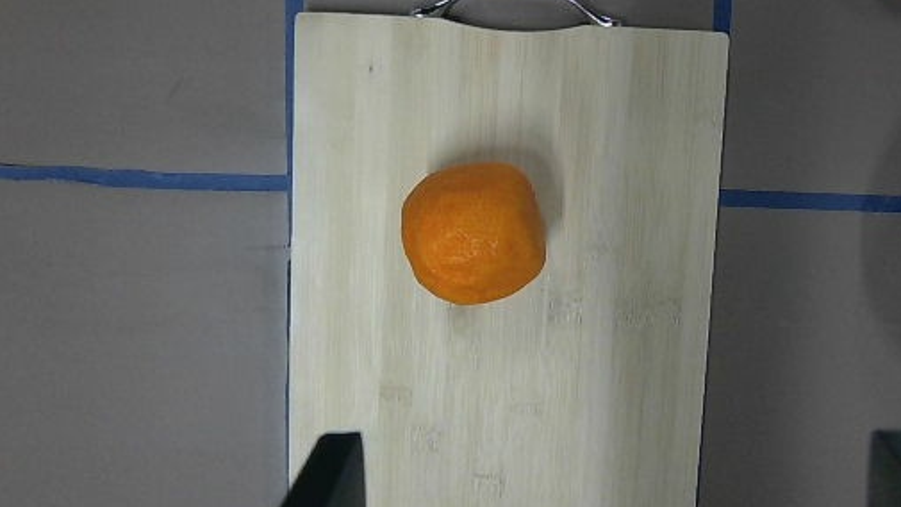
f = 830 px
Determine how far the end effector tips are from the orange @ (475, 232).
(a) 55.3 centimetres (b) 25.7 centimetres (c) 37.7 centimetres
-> (b)
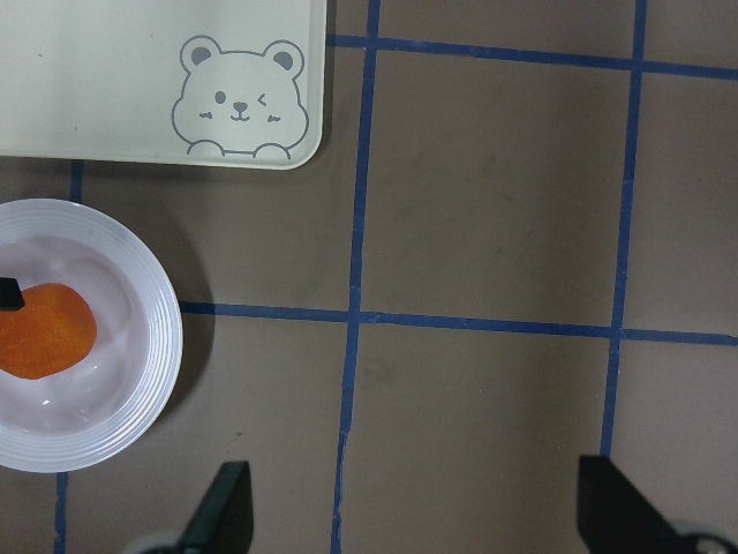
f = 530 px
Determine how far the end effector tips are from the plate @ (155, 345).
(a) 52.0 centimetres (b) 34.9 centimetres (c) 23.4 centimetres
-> (b)
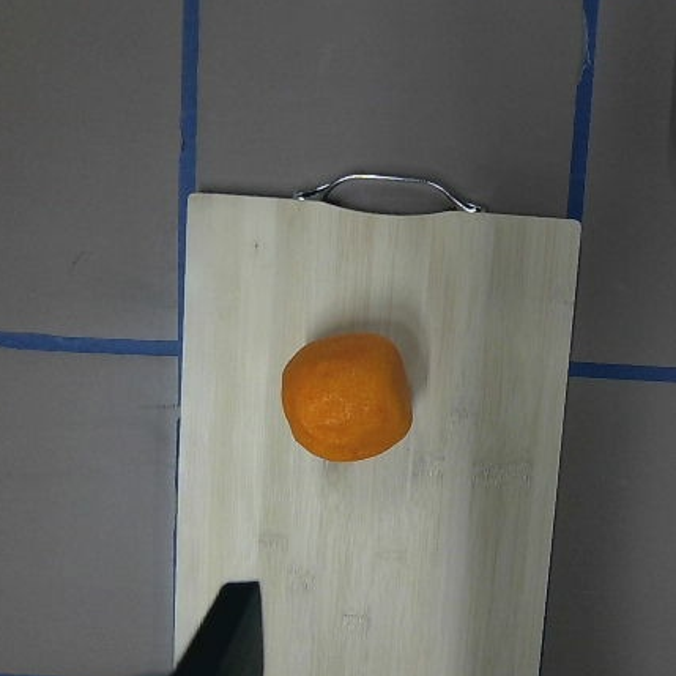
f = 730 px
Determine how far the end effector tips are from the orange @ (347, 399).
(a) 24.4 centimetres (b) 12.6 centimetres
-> (a)
